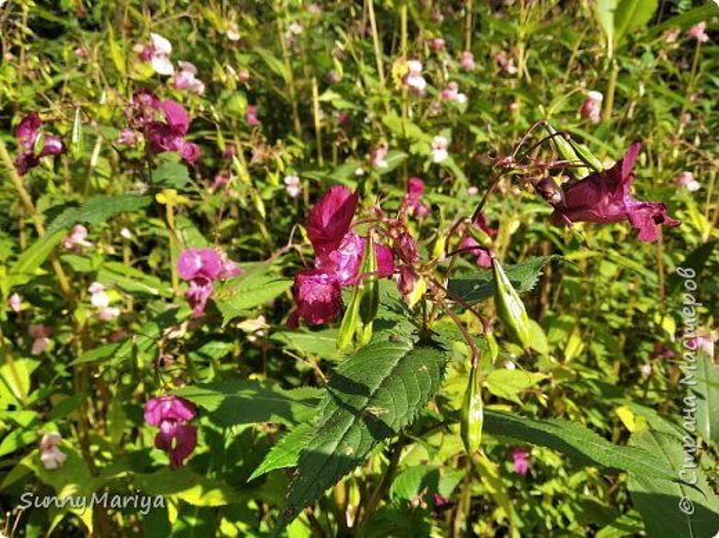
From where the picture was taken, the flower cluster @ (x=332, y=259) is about 245 mm away.
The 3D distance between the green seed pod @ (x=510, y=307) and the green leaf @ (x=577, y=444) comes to 45 mm.
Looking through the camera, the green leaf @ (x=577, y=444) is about 234 mm away.
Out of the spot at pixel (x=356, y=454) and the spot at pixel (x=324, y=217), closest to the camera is the spot at pixel (x=356, y=454).
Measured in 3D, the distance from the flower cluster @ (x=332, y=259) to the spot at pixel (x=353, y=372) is 38 mm.
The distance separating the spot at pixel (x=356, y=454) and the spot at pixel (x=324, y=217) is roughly 69 mm.
